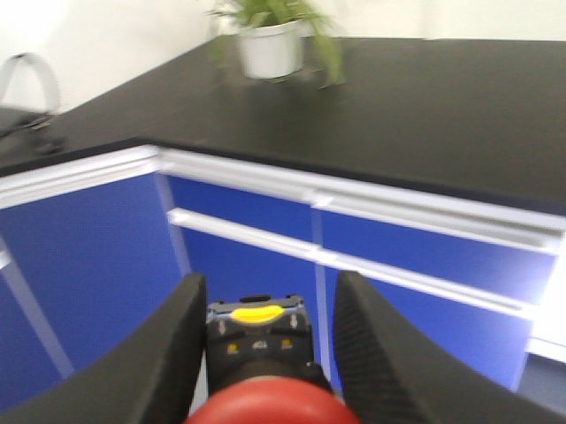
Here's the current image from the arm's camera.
The real-world distance between the spot at pixel x=227, y=241 and the spot at pixel x=45, y=253 is approximately 419 millimeters.
From where the picture was taken, the spot at pixel x=57, y=243 is about 1010 millimeters away.
The spot at pixel x=392, y=72 lies at roughly 1053 millimeters from the camera.
From the viewpoint of this photo, the spot at pixel x=227, y=241 is 1013 millimeters away.
In the real scene, the spot at pixel x=392, y=72 and the red-capped switch at x=261, y=331 are separated by 1037 millimeters, point to point.
